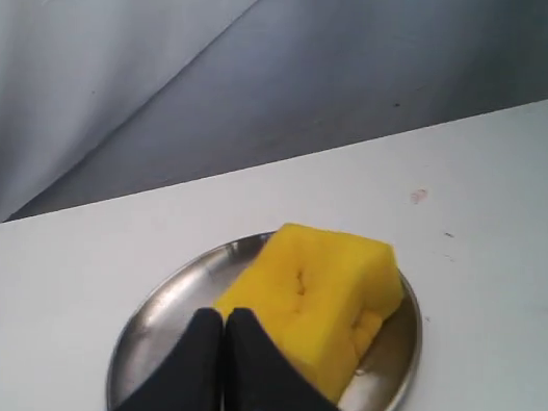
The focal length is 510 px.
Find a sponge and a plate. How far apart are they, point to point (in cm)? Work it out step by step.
Sponge: pixel (319, 288), depth ≈ 37.7 cm
Plate: pixel (377, 387), depth ≈ 35.8 cm
Offset across the image ≈ 7.5 cm
Depth offset = 37.7 − 35.8 = 1.9 cm
Total distance = √(offset across the image² + depth offset²) = √(7.5² + 1.9²) = 7.7 cm
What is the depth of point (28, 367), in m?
0.504
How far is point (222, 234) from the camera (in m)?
0.574
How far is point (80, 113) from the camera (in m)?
0.907
